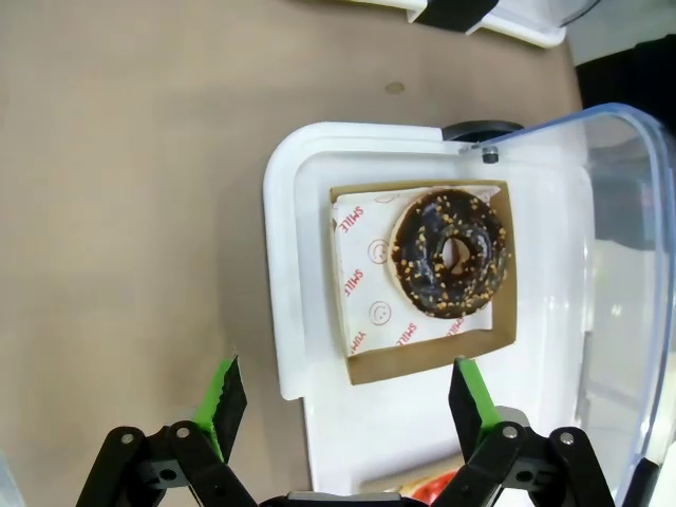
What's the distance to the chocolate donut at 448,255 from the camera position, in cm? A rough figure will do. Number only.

26

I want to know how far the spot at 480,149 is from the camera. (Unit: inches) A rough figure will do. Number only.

10

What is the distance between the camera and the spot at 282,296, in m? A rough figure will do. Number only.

0.24

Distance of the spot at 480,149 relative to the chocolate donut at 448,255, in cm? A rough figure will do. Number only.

8

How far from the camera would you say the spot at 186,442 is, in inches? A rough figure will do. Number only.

3

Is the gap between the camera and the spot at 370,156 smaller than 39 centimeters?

Yes.

